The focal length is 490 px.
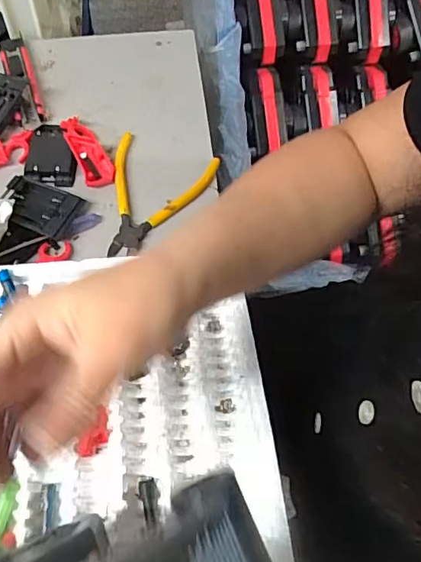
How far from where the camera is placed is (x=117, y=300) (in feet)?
0.719

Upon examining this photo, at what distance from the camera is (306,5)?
0.670 meters

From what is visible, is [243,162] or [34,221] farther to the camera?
[243,162]

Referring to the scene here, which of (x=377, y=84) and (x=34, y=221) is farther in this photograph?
(x=377, y=84)

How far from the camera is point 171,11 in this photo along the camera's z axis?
1.658m

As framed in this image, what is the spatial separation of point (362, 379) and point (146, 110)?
0.353 metres

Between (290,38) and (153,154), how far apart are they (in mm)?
314

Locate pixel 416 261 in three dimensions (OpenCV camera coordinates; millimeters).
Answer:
(137, -16, 354)

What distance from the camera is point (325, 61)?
0.692 m

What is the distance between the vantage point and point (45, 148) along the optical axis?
489mm

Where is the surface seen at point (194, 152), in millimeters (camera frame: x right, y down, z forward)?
(-18, -139, 517)

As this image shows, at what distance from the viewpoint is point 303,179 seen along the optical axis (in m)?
0.317

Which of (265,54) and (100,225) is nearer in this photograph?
(100,225)

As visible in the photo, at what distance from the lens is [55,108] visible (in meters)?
0.530

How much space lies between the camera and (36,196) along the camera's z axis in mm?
472

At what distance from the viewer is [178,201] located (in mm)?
482

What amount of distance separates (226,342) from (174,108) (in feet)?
0.921

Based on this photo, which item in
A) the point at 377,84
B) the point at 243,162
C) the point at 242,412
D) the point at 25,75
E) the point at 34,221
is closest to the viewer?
the point at 242,412

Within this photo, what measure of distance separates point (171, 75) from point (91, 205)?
208 mm

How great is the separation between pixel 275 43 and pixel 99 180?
1.169ft

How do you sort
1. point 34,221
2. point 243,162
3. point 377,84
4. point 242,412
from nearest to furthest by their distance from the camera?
point 242,412 < point 34,221 < point 243,162 < point 377,84

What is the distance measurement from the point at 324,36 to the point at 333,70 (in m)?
0.051

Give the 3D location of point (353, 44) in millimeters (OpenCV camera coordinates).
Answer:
(207, -343, 699)
